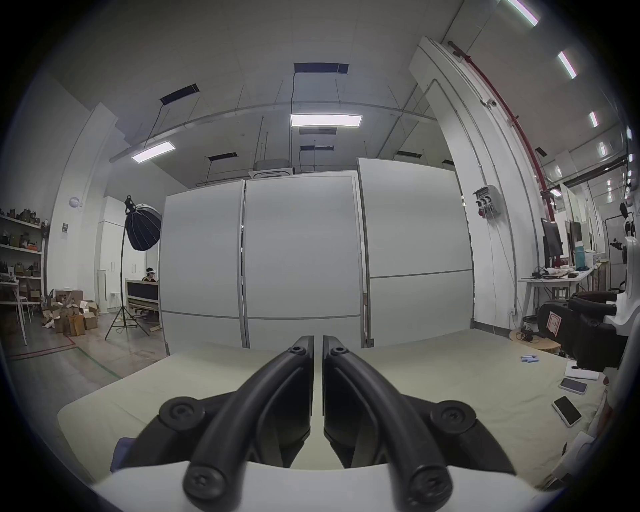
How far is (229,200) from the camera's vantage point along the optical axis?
1.551 metres

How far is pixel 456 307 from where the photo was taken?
1.493 meters

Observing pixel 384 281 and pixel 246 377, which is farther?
pixel 384 281

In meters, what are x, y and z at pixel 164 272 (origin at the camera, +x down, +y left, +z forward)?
(0.156, 1.546, 1.471)

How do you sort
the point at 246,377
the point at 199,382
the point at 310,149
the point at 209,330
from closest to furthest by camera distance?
the point at 199,382, the point at 246,377, the point at 209,330, the point at 310,149

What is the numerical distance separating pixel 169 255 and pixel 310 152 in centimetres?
657.1

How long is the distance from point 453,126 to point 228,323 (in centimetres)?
402.3

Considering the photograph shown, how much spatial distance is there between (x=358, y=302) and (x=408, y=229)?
774mm

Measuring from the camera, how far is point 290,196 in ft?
5.162

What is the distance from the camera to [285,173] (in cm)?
414.2

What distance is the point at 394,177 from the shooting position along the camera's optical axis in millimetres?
1603

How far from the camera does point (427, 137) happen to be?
5111mm

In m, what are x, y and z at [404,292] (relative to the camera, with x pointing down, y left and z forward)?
(0.306, -0.718, 1.491)

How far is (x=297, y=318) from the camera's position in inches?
57.95

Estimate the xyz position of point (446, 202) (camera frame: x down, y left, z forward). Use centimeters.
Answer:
(-55.3, -129.0, 159.9)

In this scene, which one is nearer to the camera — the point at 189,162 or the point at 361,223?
the point at 361,223

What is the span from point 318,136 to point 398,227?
575.3cm

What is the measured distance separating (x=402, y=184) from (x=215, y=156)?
24.008ft

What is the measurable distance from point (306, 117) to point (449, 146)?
2.438 meters

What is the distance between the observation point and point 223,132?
4780 millimetres

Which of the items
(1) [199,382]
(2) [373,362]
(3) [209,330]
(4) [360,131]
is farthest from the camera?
(4) [360,131]

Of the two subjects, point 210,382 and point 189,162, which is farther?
point 189,162

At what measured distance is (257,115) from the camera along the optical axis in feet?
14.282
